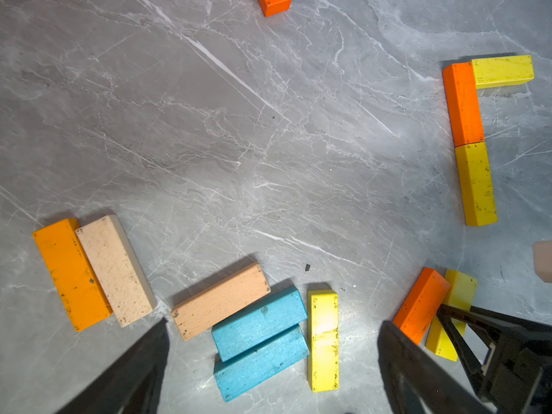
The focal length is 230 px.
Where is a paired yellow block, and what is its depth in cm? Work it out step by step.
Location: (472, 153)
Opposite edges: (470, 144), (482, 225)
Size in the image = √((482 - 470)² + (225 - 144)²) = 82 px
True size ≈ 9.0 cm
Distance from the camera = focal length · true size / size in the image = 230 · 9.0 / 82 = 25.2 cm
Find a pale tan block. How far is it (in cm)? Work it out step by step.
Location: (101, 236)
Opposite edges: (95, 221), (140, 318)
Size in the image = √((140 - 95)² + (318 - 221)²) = 107 px
True size ≈ 8.8 cm
Distance from the camera = focal length · true size / size in the image = 230 · 8.8 / 107 = 18.9 cm
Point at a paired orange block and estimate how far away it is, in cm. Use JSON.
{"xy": [417, 312], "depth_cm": 25.2}
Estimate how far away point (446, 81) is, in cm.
27.9
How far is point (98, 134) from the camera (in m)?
0.216
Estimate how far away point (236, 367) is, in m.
0.215
